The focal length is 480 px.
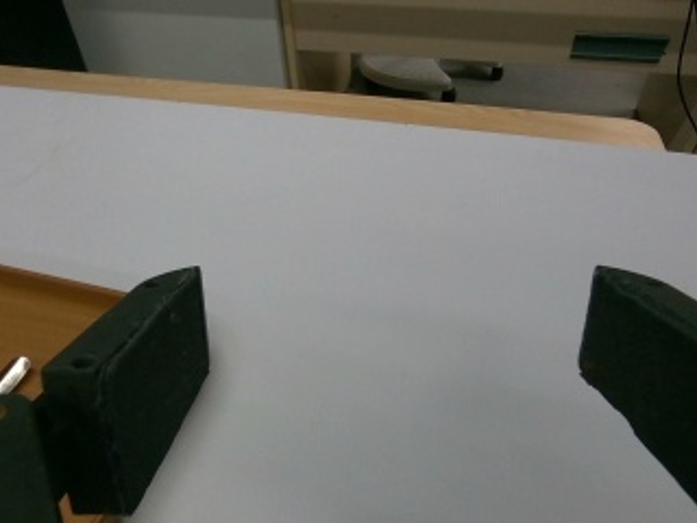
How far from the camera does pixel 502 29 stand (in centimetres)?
120.3

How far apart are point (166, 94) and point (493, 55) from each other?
41.08 inches

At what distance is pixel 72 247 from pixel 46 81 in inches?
14.24

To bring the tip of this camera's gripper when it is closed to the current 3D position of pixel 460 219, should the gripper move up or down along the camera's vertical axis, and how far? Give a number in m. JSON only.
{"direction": "up", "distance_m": 0.031}

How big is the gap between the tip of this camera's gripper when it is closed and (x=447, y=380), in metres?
0.090

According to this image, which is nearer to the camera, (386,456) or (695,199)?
(386,456)

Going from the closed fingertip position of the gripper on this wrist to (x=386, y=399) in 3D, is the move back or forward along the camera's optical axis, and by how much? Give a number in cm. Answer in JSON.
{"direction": "forward", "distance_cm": 7.0}

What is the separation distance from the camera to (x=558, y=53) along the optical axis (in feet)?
3.924

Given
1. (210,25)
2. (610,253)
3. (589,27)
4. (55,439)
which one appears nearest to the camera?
(55,439)

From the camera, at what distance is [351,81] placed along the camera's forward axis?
76.54 inches

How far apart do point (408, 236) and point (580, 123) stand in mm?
234

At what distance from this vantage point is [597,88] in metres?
1.862

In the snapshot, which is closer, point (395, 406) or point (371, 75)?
point (395, 406)

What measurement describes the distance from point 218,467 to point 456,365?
0.098m

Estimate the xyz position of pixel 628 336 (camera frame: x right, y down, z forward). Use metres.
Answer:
(0.051, 0.014, 0.085)

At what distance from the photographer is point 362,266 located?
0.791ft

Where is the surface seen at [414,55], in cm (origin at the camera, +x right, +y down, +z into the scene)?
(18.6, -57.9, 132.5)

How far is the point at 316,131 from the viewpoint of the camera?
1.170 ft

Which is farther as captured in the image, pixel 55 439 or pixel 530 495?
pixel 530 495

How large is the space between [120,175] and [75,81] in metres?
0.276

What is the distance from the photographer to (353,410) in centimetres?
17.9

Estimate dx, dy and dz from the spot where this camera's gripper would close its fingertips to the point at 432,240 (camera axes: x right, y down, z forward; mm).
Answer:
(35, -18, 142)

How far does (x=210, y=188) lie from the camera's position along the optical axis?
303 millimetres

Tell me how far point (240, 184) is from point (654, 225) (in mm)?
245

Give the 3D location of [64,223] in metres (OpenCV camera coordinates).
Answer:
(-0.169, -0.023, 0.281)

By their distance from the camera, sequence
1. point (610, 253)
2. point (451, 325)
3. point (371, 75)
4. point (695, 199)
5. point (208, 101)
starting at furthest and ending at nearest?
point (371, 75) → point (208, 101) → point (695, 199) → point (610, 253) → point (451, 325)

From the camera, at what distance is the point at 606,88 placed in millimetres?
1858
